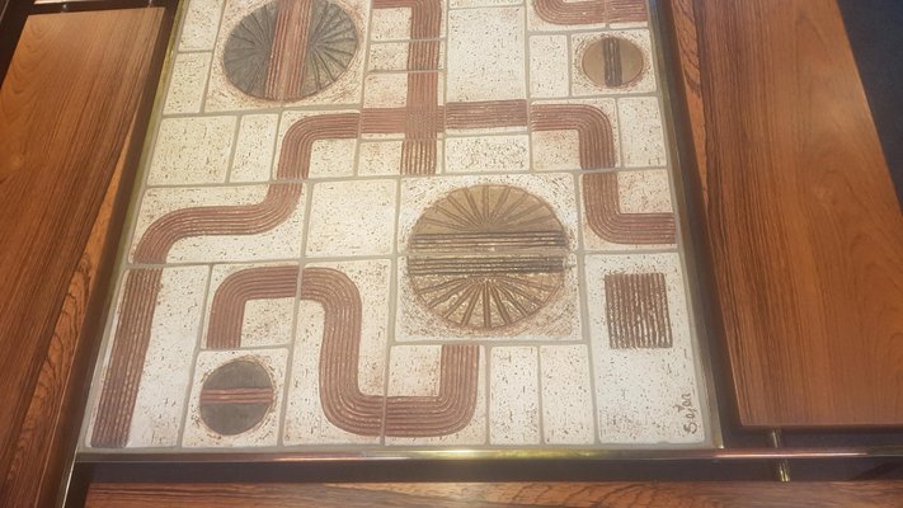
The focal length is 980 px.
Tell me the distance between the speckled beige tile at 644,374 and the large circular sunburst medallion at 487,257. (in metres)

Close to 0.169 m.

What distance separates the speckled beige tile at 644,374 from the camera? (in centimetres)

The camera is 80.0 cm from the speckled beige tile at 644,374.

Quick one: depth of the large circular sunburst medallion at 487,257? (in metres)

It's roughly 0.857 m from the lens.

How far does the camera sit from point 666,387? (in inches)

31.2 in from the camera.

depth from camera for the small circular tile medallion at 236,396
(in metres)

Depth: 0.814 m.

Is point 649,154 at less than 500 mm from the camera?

no

